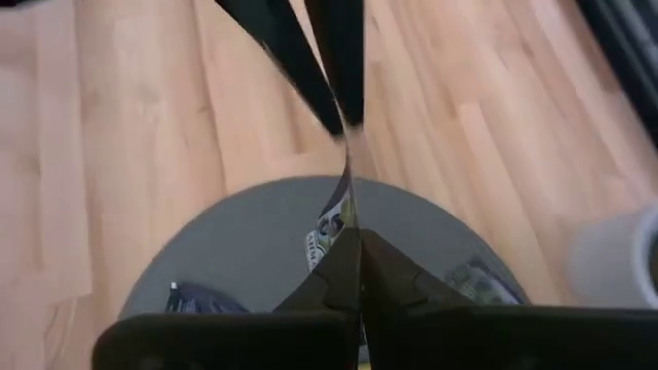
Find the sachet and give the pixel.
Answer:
[348, 185]

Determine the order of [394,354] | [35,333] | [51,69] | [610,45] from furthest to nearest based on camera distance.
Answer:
[51,69], [610,45], [35,333], [394,354]

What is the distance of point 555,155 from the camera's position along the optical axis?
30.1 cm

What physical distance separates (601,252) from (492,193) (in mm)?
87

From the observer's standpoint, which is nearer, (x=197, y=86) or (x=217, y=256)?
(x=217, y=256)

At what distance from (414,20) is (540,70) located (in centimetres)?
13.4

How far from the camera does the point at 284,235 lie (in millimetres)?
298

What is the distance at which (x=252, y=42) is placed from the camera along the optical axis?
1.156ft

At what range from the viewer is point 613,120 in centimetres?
30.5

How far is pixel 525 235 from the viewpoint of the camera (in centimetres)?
28.5

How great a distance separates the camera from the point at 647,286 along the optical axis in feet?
0.670

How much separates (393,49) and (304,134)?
12.7 cm

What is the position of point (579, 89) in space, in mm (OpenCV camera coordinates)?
(242, -93, 315)

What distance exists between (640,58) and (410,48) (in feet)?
0.670

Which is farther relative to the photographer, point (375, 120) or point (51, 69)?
point (51, 69)

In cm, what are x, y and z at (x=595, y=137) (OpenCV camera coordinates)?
(24.8, -4.6, 30.3)

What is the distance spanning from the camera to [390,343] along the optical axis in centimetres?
7.0

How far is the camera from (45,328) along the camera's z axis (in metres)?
0.293
